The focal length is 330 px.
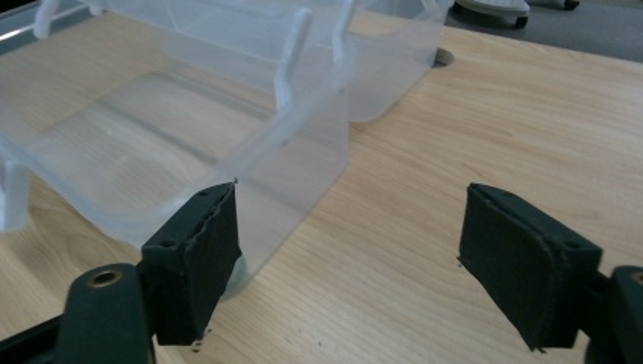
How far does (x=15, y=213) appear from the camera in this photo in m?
0.20

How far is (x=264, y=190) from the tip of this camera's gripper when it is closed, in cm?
9.9

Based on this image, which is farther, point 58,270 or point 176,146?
point 176,146

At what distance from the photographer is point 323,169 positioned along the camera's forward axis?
25.1 cm

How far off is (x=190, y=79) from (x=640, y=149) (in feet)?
1.49

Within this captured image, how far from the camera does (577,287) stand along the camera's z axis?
0.07m

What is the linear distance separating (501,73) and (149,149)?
15.03 inches

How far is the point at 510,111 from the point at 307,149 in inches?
8.85

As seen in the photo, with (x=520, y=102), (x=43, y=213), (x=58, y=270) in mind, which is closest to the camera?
(x=58, y=270)

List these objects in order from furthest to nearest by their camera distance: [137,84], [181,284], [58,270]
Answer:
[137,84] → [58,270] → [181,284]

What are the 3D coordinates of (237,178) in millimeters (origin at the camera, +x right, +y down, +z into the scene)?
(-41, -2, 163)

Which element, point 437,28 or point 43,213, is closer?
point 43,213

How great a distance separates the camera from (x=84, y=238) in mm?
254

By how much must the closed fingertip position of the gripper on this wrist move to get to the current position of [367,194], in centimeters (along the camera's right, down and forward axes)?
(2.9, 0.4, 15.2)

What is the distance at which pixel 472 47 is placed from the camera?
0.41 metres

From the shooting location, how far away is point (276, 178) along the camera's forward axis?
206mm

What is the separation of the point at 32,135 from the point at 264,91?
25.0 cm

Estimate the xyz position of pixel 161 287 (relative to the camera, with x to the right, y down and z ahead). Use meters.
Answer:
(-0.033, 0.022, 0.067)

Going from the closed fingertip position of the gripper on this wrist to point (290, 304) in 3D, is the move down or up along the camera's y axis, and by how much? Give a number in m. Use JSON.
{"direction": "down", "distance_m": 0.071}

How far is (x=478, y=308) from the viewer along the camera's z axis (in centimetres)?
20.0

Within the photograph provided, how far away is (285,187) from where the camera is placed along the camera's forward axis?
0.716 feet

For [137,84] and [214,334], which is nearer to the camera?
[214,334]

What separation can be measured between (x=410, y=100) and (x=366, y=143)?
0.08 metres

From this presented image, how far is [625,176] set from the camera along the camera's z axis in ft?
0.85

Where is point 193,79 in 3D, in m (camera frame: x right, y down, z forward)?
(-0.153, -0.123, 0.395)

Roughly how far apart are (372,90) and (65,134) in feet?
1.05

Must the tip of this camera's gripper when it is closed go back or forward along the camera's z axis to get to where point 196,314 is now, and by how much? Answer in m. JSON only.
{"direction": "back", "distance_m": 0.042}
